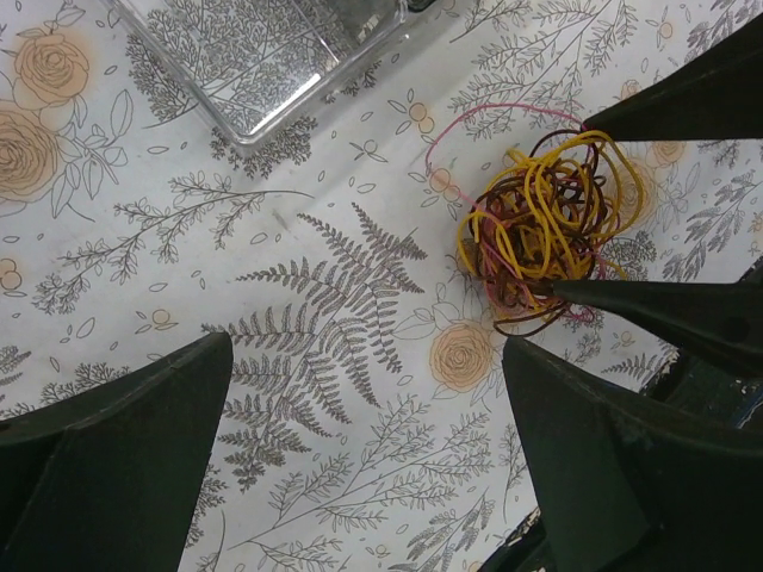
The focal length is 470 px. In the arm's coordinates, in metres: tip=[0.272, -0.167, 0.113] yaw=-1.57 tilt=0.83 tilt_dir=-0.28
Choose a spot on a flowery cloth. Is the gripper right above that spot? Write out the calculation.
Flowery cloth: pixel (366, 453)
Spot straight below the gripper: (316, 309)
Error right in the picture ≈ 0.028 m
Error up in the picture ≈ -0.082 m
Picture right, in the arm's axes = (cos(yaw), sin(yaw)) = (cos(-1.57), sin(-1.57)) = (0.001, -1.000)
Picture up, in the arm's axes = (-sin(yaw), cos(yaw)) = (1.000, 0.001)
Move = error right × picture right + error up × picture up = 0.028 × (0.001, -1.000) + (-0.082) × (1.000, 0.001) = (-0.082, -0.028) m
New position = tip + move = (0.272, -0.167) + (-0.082, -0.028) = (0.190, -0.195) m
Length of the move = √((-0.082)² + (-0.028)²) = 0.087 m
Lined up (within 0.02 m)? 0.087 ≥ 0.02, so no
